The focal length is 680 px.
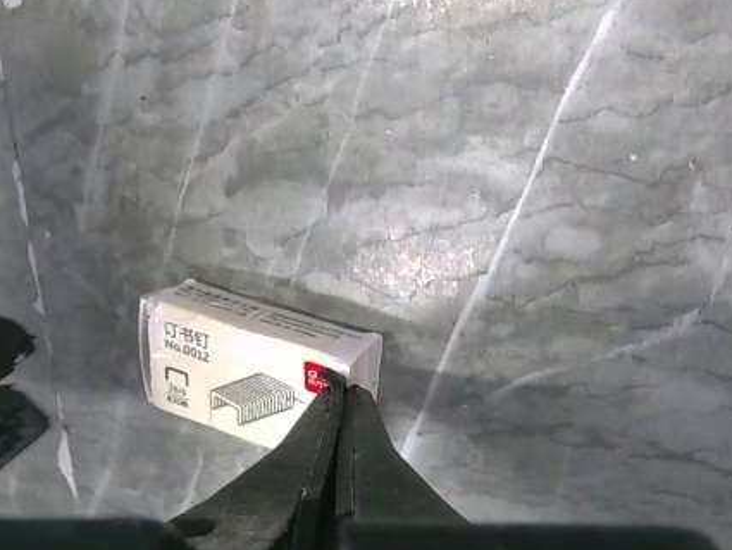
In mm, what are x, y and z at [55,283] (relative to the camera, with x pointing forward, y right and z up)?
(198, -91, -3)

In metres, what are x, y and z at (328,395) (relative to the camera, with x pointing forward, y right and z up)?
(0.134, -0.008, -0.024)

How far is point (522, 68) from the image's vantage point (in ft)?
0.421

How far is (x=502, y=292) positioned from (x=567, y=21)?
0.052 metres

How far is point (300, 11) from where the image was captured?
0.144 metres

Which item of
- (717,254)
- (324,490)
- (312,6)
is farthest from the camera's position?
(312,6)

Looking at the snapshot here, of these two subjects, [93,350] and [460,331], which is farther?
[93,350]

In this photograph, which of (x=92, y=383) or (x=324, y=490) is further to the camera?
(x=92, y=383)

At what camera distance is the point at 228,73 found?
0.155m

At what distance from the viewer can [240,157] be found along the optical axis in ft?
0.525

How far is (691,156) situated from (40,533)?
0.119 meters

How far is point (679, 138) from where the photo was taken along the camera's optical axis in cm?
12.0

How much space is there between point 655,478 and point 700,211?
56mm

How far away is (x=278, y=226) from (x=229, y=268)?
1.9 cm

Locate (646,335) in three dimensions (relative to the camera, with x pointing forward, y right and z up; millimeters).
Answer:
(131, 55, -12)

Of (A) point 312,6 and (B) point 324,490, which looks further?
(A) point 312,6

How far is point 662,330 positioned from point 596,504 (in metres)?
0.042

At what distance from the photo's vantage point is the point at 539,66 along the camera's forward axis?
5.00 inches

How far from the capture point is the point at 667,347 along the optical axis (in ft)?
0.425

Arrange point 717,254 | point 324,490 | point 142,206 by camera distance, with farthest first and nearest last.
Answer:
point 142,206, point 717,254, point 324,490

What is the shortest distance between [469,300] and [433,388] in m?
0.023

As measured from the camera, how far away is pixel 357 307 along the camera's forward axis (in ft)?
0.514

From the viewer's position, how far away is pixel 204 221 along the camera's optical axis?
16.9 cm
